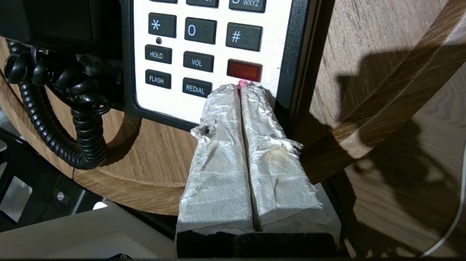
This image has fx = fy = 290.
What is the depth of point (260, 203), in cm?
7.5
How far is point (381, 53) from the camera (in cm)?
13.4
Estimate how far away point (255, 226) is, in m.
0.073
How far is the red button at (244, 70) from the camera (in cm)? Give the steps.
True span ≈ 1.5 cm
Opposite edges: (227, 67), (261, 73)
Span in the image = √((261 − 227)² + (73 − 67)²) = 35 px
Distance from the camera = focal length × true span / span in the image = 290 × 1.5 / 35 = 12.4 cm
